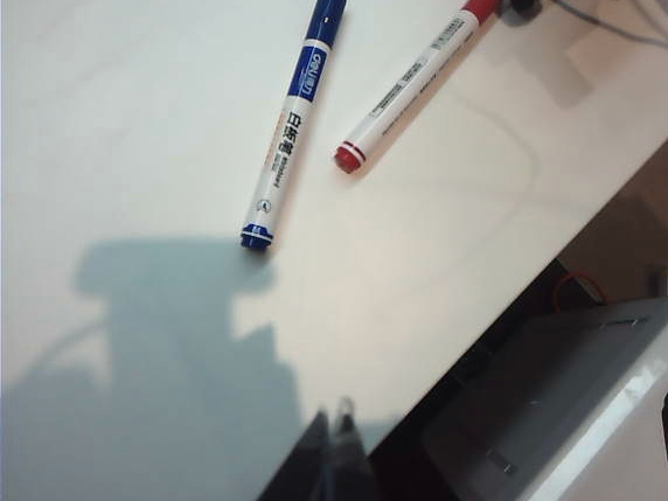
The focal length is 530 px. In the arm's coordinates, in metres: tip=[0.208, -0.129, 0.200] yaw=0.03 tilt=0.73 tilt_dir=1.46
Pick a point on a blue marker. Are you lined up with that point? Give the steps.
Blue marker: pixel (258, 232)
Spot straight below the gripper: (317, 370)
Gap right in the image ≈ -0.032 m
Gap up in the image ≈ 0.064 m
Image right, in the arm's axes = (cos(yaw), sin(yaw)) = (cos(0.03), sin(0.03)) = (1.000, 0.030)
Image up, in the arm's axes = (-sin(yaw), cos(yaw)) = (-0.030, 1.000)
Move = gap right · image right + gap up · image up = -0.032 · (1.000, 0.030) + 0.064 · (-0.030, 1.000) = (-0.034, 0.063) m
New position = tip + move = (0.208, -0.129) + (-0.034, 0.063) = (0.174, -0.066) m
Length of the move = √((-0.034)² + 0.063²) = 0.072 m
Lined up (within 0.02 m)? 0.072 ≥ 0.02, so no
